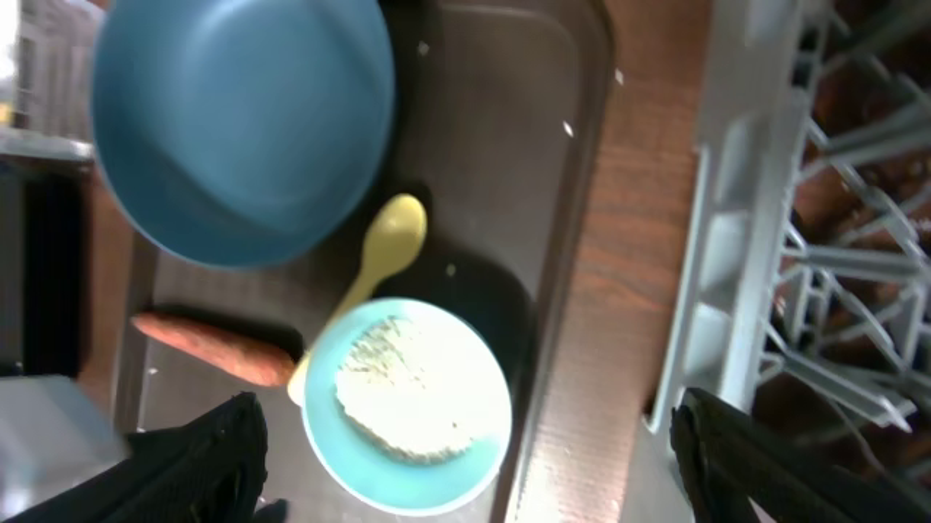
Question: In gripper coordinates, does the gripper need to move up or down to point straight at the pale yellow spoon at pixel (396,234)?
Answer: down

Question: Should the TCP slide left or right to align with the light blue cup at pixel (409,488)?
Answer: left

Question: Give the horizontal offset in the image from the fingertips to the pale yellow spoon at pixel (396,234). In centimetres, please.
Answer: left 4.1 cm

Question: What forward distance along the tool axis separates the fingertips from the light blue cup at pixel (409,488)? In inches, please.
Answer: 4.8 in

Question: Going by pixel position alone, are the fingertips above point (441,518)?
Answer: yes

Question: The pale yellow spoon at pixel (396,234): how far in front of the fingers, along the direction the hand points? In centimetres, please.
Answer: 19.8 cm

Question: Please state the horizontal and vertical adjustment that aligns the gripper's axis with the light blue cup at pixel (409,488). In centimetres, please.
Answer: left 3.1 cm and down 16.5 cm

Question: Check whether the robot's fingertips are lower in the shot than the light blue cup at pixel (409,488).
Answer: no

